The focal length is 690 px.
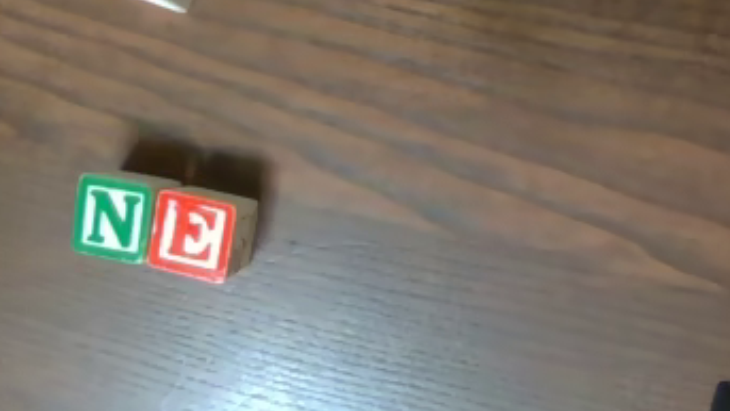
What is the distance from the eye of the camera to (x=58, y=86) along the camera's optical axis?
0.283 metres

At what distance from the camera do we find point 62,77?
28.3 cm

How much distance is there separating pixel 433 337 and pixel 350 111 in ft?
0.306

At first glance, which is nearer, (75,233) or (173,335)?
(75,233)

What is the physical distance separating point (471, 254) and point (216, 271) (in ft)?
0.316

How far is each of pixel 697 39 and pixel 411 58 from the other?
0.102m

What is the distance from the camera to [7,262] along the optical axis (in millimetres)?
292

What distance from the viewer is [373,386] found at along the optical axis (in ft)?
0.902

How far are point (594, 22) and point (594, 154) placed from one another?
0.157 ft

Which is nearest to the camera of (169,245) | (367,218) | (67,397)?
(169,245)

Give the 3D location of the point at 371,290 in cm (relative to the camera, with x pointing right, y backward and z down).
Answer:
(0.2, -27.2, 3.3)

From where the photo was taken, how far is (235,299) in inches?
11.01

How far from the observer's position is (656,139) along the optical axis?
0.837 feet

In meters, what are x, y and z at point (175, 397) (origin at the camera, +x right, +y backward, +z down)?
(-0.080, -0.286, 0.080)

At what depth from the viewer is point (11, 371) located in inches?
11.63

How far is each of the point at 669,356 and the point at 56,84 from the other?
26.5 centimetres

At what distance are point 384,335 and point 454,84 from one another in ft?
0.331

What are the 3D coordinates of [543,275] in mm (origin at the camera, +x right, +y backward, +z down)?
(67, -264, 27)

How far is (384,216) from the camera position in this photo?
270 millimetres

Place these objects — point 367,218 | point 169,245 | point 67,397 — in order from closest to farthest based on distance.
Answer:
point 169,245, point 367,218, point 67,397

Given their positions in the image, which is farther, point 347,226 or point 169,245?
point 347,226

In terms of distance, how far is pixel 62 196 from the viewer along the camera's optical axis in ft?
0.939

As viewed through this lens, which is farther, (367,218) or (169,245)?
(367,218)
